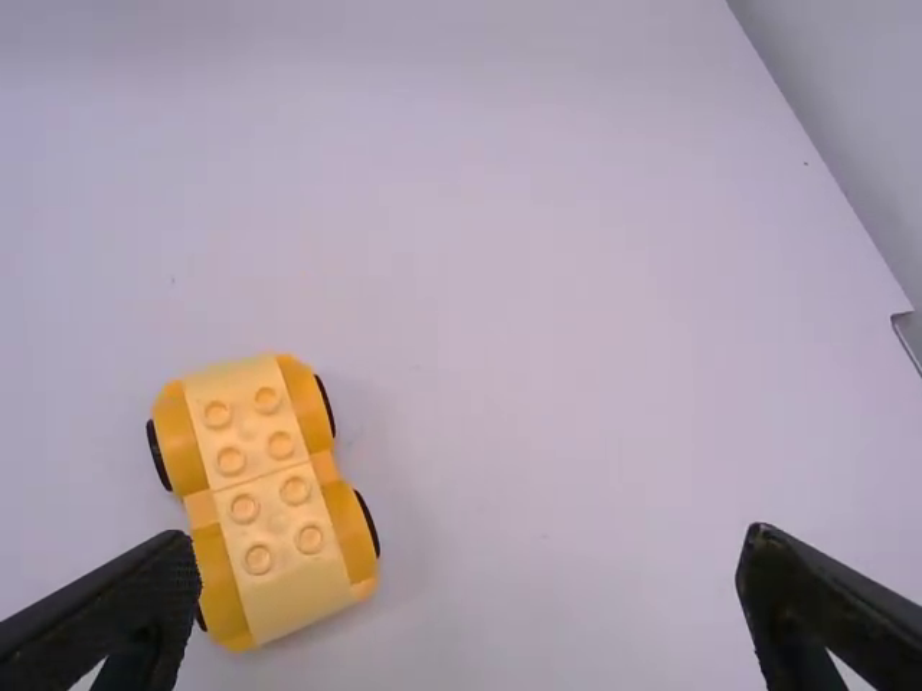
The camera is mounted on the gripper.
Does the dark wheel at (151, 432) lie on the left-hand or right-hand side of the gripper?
left
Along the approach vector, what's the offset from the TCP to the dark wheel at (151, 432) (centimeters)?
8.6
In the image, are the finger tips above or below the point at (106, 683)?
above
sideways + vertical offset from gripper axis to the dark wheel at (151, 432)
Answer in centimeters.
10.5 left and 3.3 down
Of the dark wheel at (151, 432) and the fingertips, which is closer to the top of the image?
the dark wheel at (151, 432)
